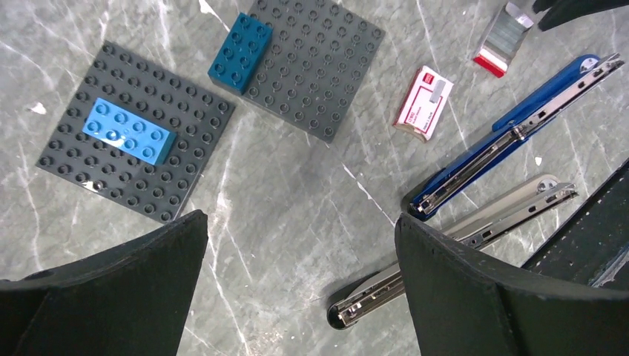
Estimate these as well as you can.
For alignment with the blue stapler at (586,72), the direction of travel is right.
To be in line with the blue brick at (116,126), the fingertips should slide 16 centimetres to the left.
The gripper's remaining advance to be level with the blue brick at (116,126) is 12 centimetres.
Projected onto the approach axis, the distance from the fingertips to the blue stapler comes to 22 centimetres.
